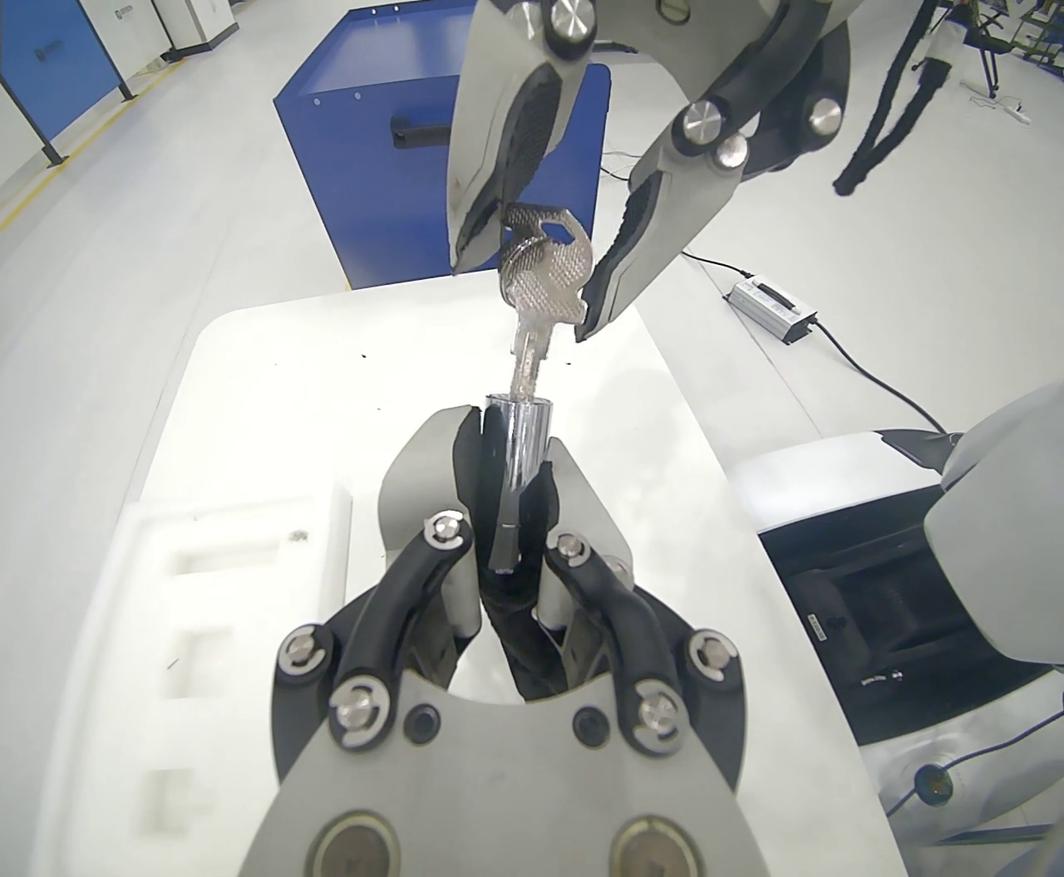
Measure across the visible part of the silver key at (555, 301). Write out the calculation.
Actual span ~ 2.0 cm
Edges: (507, 301), (583, 301)
Span in pixels = 583 - 507 = 76 px
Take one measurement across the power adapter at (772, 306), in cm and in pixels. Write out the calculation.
Actual span ~ 28.9 cm
Edges: (738, 282), (809, 333)
Span in pixels = sqrt((809 - 738)**2 + (333 - 282)**2) = 87 px
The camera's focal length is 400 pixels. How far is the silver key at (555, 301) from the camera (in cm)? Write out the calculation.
Distance from the camera = focal length * actual span / span in pixels = 400 * 2.0 / 76 = 10.5 cm
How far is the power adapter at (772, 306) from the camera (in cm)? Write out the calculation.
Distance from the camera = focal length * actual span / span in pixels = 400 * 28.9 / 87 = 132.9 cm
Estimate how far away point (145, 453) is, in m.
1.17
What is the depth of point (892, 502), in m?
0.62
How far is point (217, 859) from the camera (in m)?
0.22
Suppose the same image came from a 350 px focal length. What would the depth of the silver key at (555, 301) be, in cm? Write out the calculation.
Distance from the camera = focal length * actual span / span in pixels = 350 * 2.0 / 76 = 9.2 cm
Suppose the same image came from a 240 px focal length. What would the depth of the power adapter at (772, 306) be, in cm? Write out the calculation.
Distance from the camera = focal length * actual span / span in pixels = 240 * 28.9 / 87 = 79.7 cm
